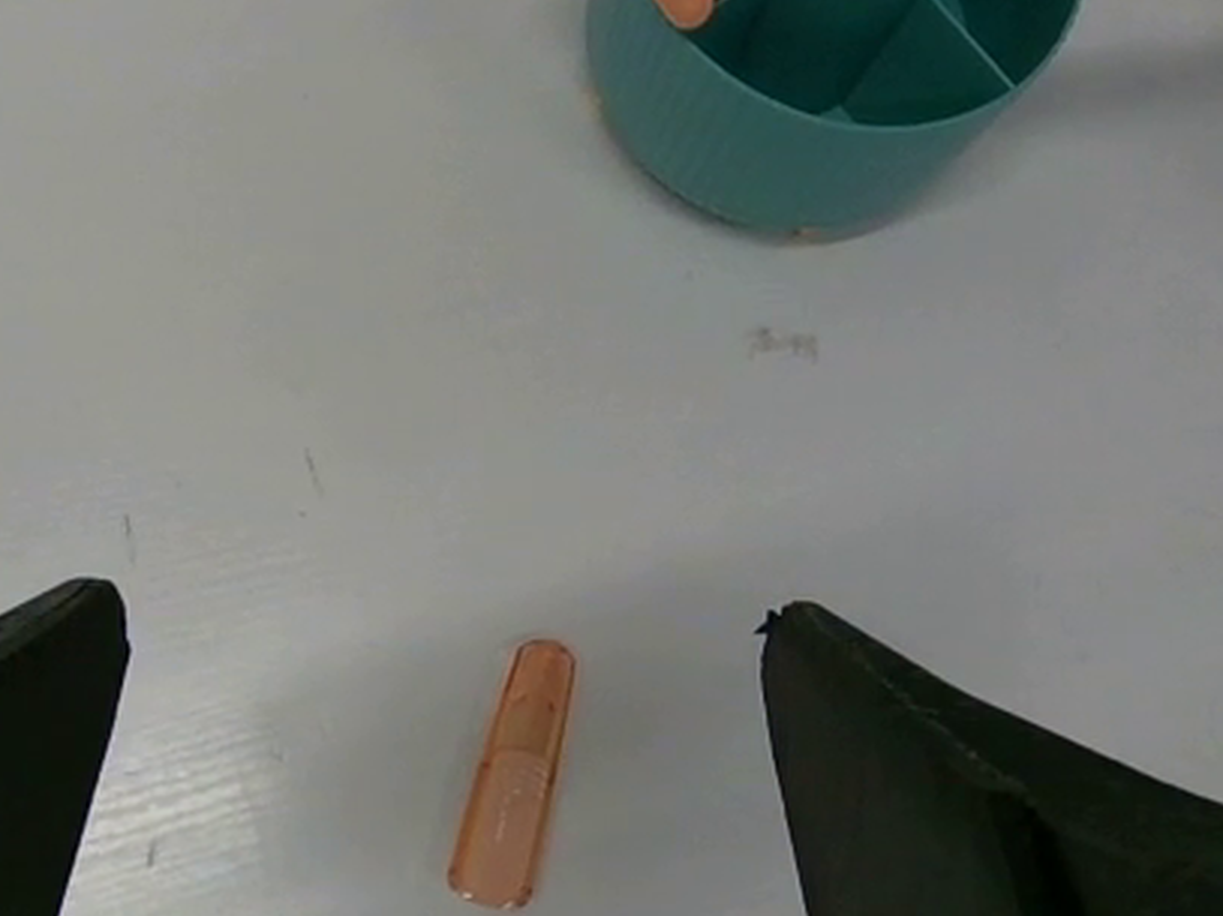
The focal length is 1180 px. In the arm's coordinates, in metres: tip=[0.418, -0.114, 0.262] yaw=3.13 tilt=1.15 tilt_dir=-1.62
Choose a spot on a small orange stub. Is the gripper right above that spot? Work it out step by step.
Small orange stub: pixel (506, 818)
Spot straight below the gripper: (392, 727)
Gap right in the image ≈ 0.036 m
Gap up in the image ≈ -0.028 m
Image right, in the arm's axes = (cos(yaw), sin(yaw)) = (cos(3.13), sin(3.13)) = (-1.000, 0.012)
Image up, in the arm's axes = (-sin(yaw), cos(yaw)) = (-0.012, -1.000)
Move = gap right · image right + gap up · image up = 0.036 · (-1.000, 0.012) + (-0.028) · (-0.012, -1.000) = (-0.036, 0.028) m
New position = tip + move = (0.418, -0.114) + (-0.036, 0.028) = (0.382, -0.086) m
Length of the move = √((-0.036)² + 0.028²) = 0.046 m
Lined up (within 0.02 m)? 0.046 ≥ 0.02, so no
